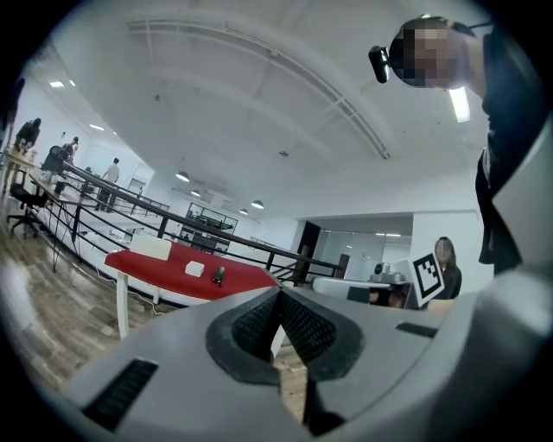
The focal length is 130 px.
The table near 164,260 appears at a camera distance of 65 cm.
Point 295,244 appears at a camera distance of 483 cm.
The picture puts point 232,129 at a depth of 297 cm.
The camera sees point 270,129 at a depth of 277 cm.
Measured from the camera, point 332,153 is 286 cm away.
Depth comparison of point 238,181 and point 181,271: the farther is point 238,181.
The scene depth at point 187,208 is 609 cm.
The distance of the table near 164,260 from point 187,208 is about 686 cm.
